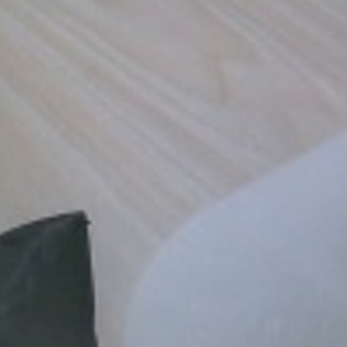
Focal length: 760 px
Can you tell how far the spot at (124,43) is from the camera? [mm]
In this image, the depth of the spot at (124,43) is roughly 297 mm.
How far do you reckon the spot at (208,82) is from the spot at (254,145)? [mm]
The straight-line distance between the spot at (208,82) and the spot at (254,145) is 37 mm.
Does the spot at (310,271) lie farther from the camera than the spot at (254,145)?
No.
